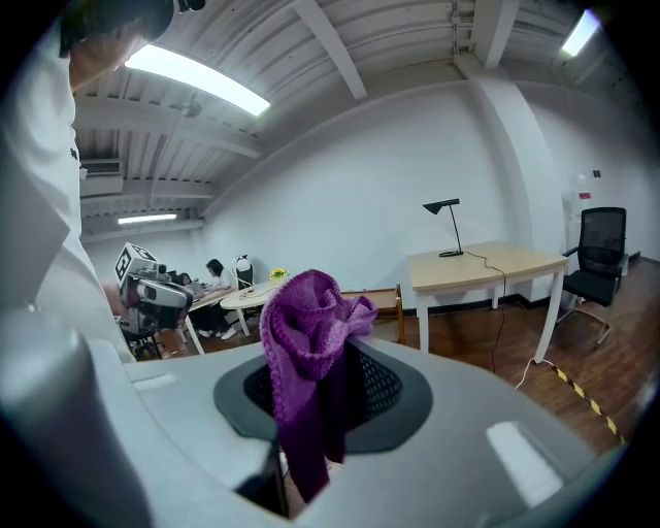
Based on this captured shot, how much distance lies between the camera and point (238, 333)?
6.609ft

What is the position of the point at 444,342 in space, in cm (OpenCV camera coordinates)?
(100.8, 71.7, 107.3)

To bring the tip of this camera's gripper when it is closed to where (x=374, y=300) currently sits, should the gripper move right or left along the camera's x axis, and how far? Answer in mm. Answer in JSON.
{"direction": "right", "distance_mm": 276}

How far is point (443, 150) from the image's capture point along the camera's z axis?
1160mm

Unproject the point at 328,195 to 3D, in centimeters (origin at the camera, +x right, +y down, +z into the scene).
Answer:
(-0.7, -80.1, 182.3)

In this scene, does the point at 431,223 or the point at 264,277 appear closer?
the point at 431,223

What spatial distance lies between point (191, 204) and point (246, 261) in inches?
140.88

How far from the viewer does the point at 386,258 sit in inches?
65.76

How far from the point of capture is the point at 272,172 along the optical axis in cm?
212.2

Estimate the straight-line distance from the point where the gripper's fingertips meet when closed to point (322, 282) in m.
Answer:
0.038

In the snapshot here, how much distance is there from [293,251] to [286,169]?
1194mm

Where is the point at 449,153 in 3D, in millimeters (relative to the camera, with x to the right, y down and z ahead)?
(1209, -1083, 1144)

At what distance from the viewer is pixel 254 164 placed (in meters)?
2.099

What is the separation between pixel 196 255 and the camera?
3.453 metres

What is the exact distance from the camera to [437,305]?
1.489 m

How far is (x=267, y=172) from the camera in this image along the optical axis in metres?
2.163

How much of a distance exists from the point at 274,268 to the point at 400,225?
194.8 cm

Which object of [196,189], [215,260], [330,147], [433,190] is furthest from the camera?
[196,189]

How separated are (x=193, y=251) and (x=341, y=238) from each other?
4.106 metres

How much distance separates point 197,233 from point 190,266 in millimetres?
914

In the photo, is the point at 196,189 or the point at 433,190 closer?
the point at 433,190

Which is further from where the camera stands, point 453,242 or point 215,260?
point 215,260

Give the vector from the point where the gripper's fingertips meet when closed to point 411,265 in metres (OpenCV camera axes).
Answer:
(0.643, -0.015, 1.001)

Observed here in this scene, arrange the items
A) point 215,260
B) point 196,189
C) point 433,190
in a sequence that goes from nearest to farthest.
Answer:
1. point 433,190
2. point 215,260
3. point 196,189

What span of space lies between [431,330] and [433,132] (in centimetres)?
201.9

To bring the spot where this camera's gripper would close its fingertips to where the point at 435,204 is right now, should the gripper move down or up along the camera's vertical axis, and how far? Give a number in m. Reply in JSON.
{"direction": "up", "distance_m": 0.508}

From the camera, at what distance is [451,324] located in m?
1.257
